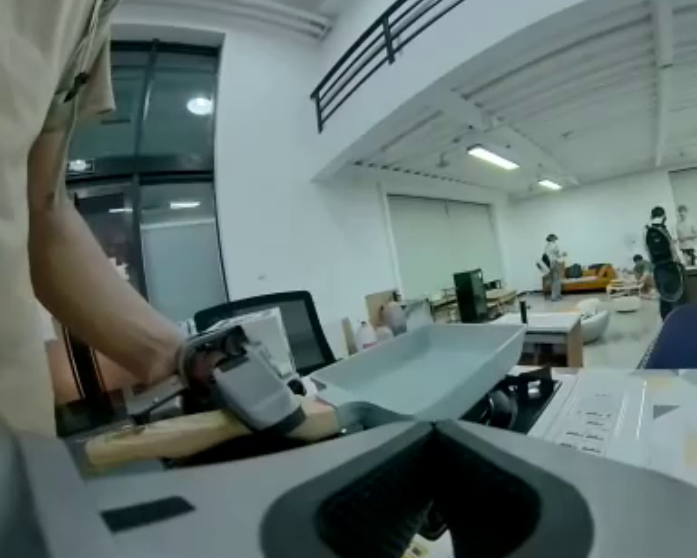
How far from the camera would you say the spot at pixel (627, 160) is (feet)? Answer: 9.2 ft
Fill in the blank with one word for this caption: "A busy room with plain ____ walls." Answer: White
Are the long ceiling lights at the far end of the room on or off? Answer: They are on.
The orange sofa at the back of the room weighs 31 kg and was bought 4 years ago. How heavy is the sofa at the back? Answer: The sofa weighs 31 kg.
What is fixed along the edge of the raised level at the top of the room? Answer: A black metal railing runs along the edge of the raised level.
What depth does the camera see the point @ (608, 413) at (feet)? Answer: 0.4 ft
